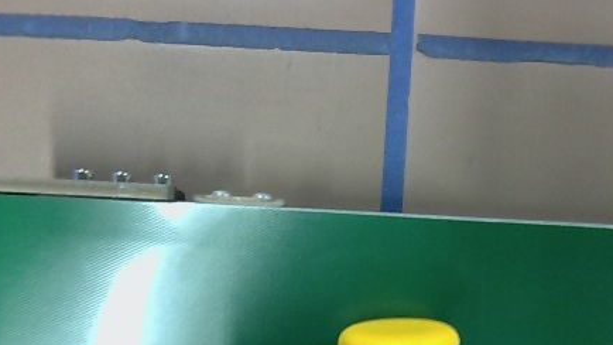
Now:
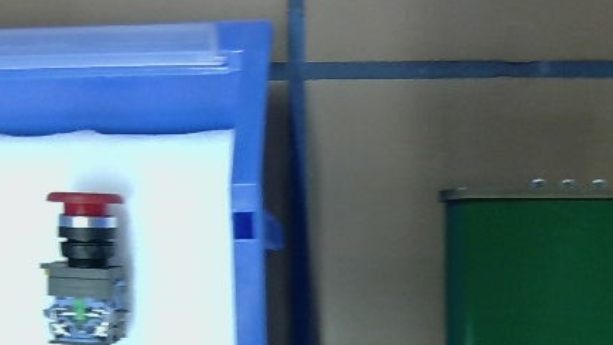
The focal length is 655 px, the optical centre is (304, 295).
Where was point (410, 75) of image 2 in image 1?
[11, 32]
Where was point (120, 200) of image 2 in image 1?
out of view
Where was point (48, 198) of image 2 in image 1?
out of view
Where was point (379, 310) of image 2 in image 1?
out of view
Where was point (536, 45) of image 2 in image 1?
[172, 3]
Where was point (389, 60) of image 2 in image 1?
out of view
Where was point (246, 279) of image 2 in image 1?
out of view
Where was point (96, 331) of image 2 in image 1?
out of view
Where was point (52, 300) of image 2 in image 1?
out of view
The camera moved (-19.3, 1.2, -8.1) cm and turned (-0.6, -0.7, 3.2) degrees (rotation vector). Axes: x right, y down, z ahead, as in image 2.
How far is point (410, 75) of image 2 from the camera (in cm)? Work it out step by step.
In image 1: (11, 32)
Lens distortion: small
Without the rotation = (11, 32) rotated by (0.6, 0.7, -3.2) degrees = (5, 42)
Shift in x = 5 - 410 = -405 px
Pixels from centre = 5 - 304 = -299 px
Depth = (focal length * move right - pixels from centre * move ahead) / shift = (655 * (-19.3) - (-299) * (-8.1)) / (-405) = (-12641.5 - 2421.9) / (-405) = -15063.4 / (-405) = 37.2 cm
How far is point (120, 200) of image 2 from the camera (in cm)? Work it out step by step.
In image 1: out of view, so can't triangulate
Estimated depth: about 34.6 cm
